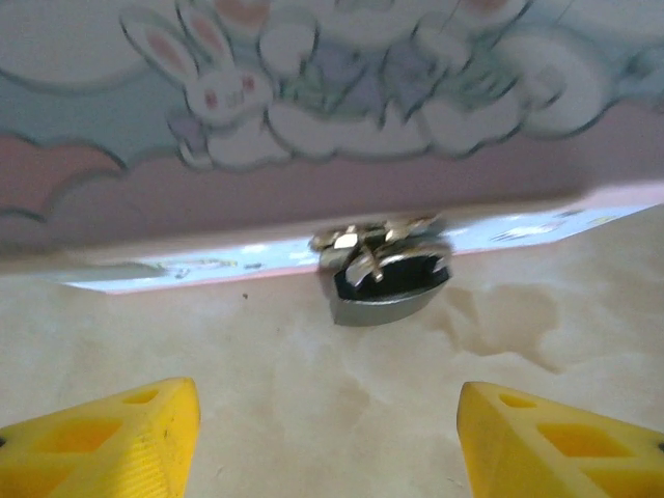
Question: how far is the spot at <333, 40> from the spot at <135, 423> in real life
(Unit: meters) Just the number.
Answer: 0.072

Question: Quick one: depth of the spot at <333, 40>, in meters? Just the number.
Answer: 0.069

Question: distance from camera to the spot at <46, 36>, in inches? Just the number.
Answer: 2.6

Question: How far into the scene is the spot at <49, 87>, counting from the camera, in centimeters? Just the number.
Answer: 6.5

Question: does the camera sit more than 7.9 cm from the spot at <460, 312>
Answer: Yes

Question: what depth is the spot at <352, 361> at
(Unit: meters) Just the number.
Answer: 0.133

